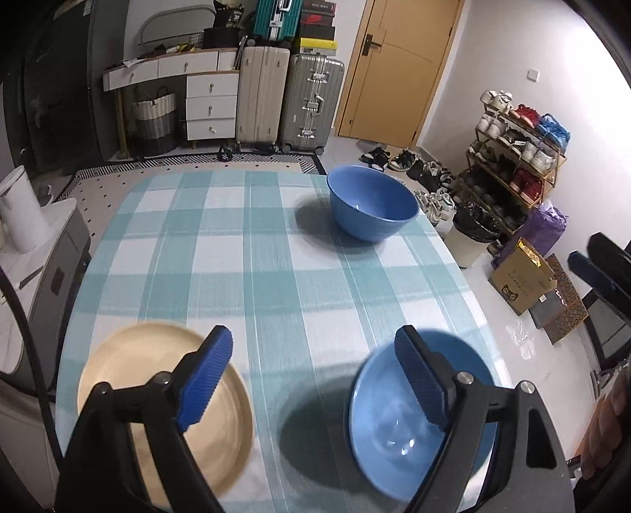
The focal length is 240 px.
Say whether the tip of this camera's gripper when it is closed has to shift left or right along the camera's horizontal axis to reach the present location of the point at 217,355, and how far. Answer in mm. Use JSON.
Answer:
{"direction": "left", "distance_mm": 42}

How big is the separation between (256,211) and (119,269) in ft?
0.871

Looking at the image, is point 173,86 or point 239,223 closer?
point 239,223

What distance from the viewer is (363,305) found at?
1.116 ft

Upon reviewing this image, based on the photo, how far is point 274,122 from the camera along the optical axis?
4.665ft

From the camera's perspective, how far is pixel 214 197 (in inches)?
17.24

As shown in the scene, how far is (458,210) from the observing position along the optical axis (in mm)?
1048

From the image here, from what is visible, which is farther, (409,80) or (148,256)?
(409,80)

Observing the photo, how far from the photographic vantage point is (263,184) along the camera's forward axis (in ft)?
1.631

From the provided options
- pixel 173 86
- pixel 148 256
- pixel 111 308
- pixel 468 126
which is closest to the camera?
pixel 111 308

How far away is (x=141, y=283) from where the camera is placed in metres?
0.286

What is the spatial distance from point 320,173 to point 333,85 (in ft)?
2.049

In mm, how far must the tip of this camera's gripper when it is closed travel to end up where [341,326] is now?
192

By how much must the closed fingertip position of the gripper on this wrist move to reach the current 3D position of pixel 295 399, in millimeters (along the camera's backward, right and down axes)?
(-107, -20, 116)

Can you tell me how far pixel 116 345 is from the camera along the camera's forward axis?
0.192 meters

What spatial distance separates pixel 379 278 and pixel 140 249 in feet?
1.304

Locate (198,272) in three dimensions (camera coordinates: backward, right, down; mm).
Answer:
(-323, -165, 13)

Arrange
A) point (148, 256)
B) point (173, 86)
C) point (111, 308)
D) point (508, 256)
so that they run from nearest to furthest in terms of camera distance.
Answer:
point (111, 308) < point (148, 256) < point (508, 256) < point (173, 86)

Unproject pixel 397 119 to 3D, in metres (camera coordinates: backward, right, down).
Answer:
(-1.985, 0.830, -1.410)

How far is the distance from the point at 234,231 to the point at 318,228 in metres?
0.148

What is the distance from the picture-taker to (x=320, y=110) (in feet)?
4.579

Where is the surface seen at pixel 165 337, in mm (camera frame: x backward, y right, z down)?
(-221, -163, 81)

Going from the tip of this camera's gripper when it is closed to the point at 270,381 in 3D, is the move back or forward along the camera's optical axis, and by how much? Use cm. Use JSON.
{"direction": "forward", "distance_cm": 11.6}

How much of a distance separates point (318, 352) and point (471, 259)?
1.164m

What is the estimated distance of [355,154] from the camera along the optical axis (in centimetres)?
182.4

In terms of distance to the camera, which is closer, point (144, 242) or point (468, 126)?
point (144, 242)

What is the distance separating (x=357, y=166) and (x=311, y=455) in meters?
0.468
